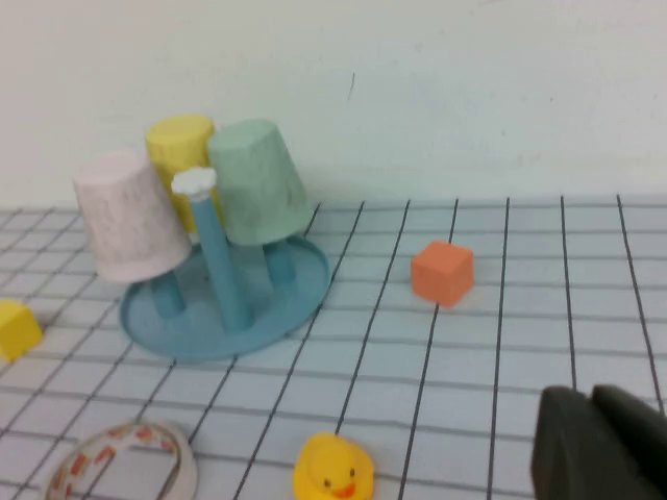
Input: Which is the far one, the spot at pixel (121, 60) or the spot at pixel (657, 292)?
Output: The spot at pixel (121, 60)
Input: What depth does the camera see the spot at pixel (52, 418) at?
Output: 457mm
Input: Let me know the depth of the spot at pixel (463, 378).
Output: 428mm
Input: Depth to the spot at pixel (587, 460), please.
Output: 86mm
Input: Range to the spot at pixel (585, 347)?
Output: 434mm
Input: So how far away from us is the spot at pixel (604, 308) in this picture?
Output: 462mm
